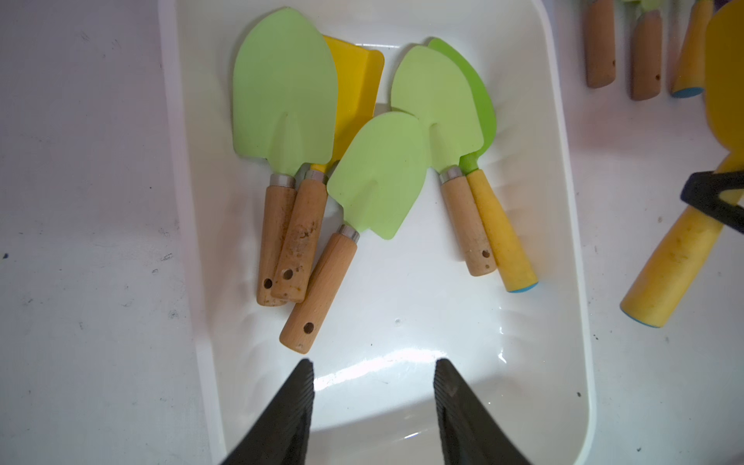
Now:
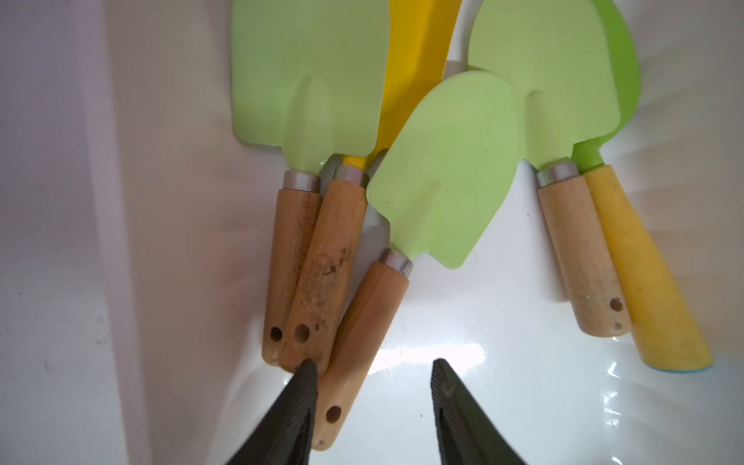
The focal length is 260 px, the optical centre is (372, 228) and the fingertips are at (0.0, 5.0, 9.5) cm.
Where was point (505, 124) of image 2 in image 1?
[417, 144]
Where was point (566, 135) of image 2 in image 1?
[455, 151]
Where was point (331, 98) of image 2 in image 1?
[301, 126]
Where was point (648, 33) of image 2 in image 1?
[497, 90]
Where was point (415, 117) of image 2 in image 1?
[357, 139]
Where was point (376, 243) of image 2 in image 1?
[334, 223]
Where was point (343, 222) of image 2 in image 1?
[312, 205]
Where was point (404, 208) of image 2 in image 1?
[353, 198]
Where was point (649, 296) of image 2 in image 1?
[503, 247]
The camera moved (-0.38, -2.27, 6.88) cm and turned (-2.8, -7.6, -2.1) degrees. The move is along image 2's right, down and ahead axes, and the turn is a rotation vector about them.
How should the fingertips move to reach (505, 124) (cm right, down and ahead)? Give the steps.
Same point in image 1: (417, 144)
Lens distortion: small
Corrected for the turn = (417, 144) rotated by (2.8, 7.6, 2.1) degrees = (458, 129)
Disparity in x = 458 − 505 = -47 px
Pixels from centre = 458 − 372 = 86 px
Depth = (focal length × move right − pixels from centre × move ahead) / disparity = (260 × (-0.38) − 86 × 6.88) / (-47) = (-98.8 − 591.68) / (-47) = -690.48 / (-47) = 14.7 cm
Right of the camera ≈ 7.5 cm
Down from the camera ≈ -5.5 cm
From the fingertips = (right, down, depth) − fingertips = (7.5, -5.5, 14.7) − (0.0, 5.0, 9.5) = (7.5, -10.5, 5.2) cm
Would closing now pinch that exact spot? no
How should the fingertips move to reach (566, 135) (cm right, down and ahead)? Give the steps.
Same point in image 1: (455, 151)
Lens distortion: small
Corrected for the turn = (455, 151) rotated by (2.8, 7.6, 2.1) degrees = (500, 136)
Disparity in x = 500 − 566 = -66 px
Pixels from centre = 500 − 372 = 128 px
Depth = (focal length × move right − pixels from centre × move ahead) / disparity = (260 × (-0.38) − 128 × 6.88) / (-66) = (-98.8 − 880.64) / (-66) = -979.44 / (-66) = 14.8 cm
Right of the camera ≈ 11.1 cm
Down from the camera ≈ -5.0 cm
From the fingertips = (right, down, depth) − fingertips = (11.1, -5.0, 14.8) − (0.0, 5.0, 9.5) = (11.1, -10.0, 5.3) cm
Would closing now pinch that exact spot? no
